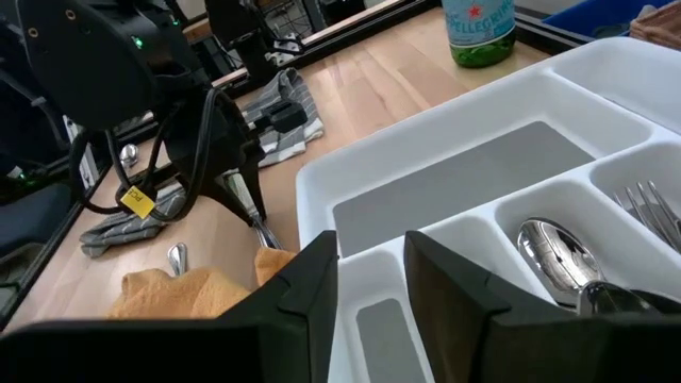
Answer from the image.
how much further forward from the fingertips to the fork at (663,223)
~0.085 metres
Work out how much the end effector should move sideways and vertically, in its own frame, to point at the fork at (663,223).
0.178 metres right and 0.033 metres down
